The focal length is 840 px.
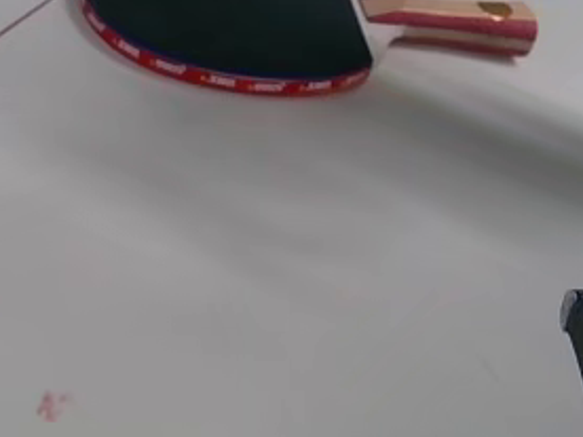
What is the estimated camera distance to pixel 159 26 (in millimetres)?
403

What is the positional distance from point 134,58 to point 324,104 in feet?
0.309

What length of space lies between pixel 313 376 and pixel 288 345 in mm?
15

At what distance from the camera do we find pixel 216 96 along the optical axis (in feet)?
1.294

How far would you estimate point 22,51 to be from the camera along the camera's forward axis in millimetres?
379

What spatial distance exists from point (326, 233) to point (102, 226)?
0.297 feet

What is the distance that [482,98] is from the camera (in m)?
0.457

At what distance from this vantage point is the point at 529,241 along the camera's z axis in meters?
0.374

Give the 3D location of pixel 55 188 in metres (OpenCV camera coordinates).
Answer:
(-0.092, -0.012, 0.319)

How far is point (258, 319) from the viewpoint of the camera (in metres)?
0.293

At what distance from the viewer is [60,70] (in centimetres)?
37.6

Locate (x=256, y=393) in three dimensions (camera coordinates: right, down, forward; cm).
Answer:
(-1.2, 5.7, 27.0)

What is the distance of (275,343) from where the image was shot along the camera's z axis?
0.288 m

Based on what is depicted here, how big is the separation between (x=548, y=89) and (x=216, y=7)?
7.54 inches

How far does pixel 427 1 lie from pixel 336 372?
26.5 cm

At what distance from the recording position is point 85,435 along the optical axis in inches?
9.66

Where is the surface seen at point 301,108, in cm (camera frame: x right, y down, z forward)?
(0.4, -5.2, 40.6)
